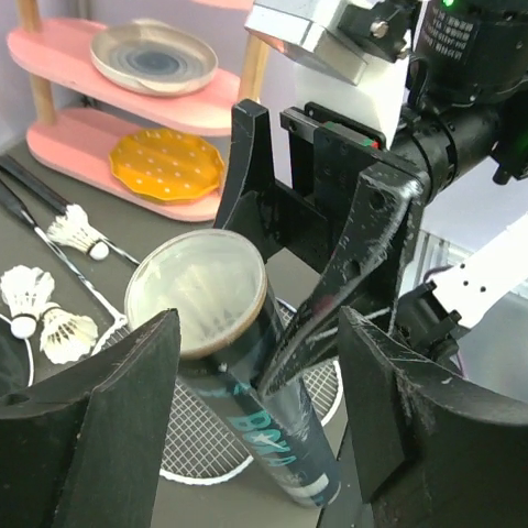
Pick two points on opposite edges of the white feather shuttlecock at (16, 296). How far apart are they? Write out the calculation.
Physical size: about 5.6 cm
Opposite edges: (1, 290), (42, 309)
Size in the image = sqrt((42 - 1)^2 + (309 - 290)^2) = 45 px
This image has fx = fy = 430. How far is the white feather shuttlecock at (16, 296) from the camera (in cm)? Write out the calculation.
Distance = focal length * physical size / size in the image = 430 * 5.6 / 45 = 53.5 cm
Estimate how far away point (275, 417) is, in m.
0.253
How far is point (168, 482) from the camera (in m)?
0.472
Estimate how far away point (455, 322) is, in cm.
49.9
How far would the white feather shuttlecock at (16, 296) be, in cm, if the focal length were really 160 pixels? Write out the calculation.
Distance = focal length * physical size / size in the image = 160 * 5.6 / 45 = 19.9 cm
